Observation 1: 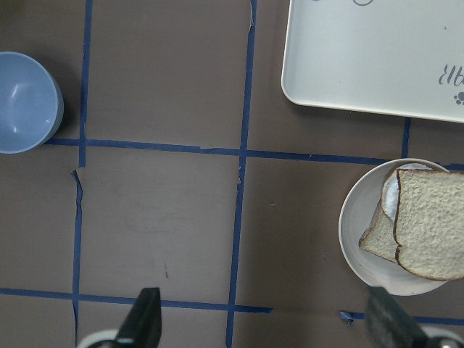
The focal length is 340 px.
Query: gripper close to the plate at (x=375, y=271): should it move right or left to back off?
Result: Left
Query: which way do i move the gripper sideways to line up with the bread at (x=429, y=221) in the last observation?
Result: Right
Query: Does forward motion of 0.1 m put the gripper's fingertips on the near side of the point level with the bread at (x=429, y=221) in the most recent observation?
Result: Yes
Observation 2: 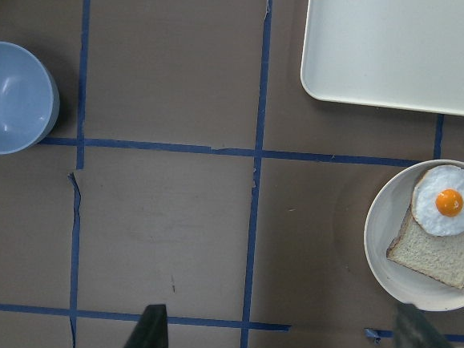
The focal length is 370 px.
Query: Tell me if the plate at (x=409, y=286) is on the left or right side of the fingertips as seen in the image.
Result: Right
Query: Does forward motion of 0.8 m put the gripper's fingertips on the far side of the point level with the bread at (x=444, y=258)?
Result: Yes
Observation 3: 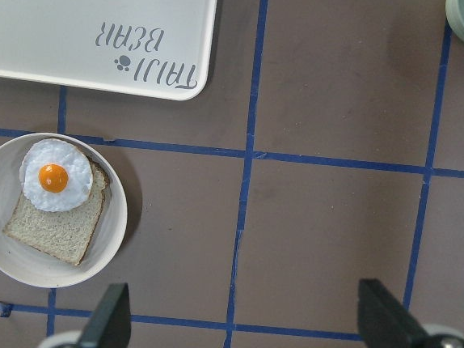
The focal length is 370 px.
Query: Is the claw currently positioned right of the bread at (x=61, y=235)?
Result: Yes
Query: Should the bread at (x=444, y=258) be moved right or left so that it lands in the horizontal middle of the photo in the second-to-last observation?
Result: Left
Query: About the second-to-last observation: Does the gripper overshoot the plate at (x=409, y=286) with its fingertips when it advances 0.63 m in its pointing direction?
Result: Yes
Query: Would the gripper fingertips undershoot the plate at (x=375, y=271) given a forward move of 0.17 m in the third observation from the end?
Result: Yes
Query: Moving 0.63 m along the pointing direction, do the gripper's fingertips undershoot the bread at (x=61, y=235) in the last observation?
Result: No
